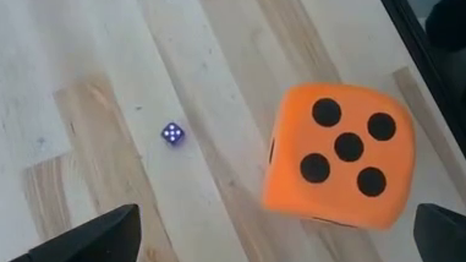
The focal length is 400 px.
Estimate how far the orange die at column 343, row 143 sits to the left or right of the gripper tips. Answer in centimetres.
right: 4.5 cm
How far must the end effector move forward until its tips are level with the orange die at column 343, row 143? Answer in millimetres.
113 mm
